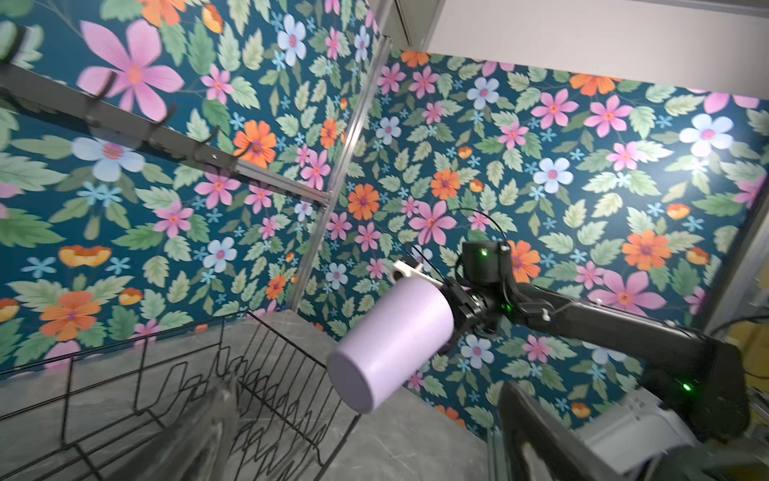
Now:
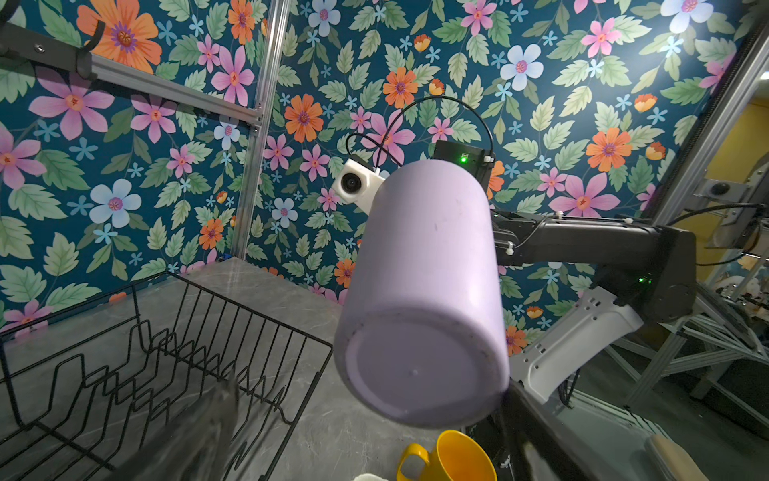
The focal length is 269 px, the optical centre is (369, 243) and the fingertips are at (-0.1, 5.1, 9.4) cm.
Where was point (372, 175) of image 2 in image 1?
[411, 271]
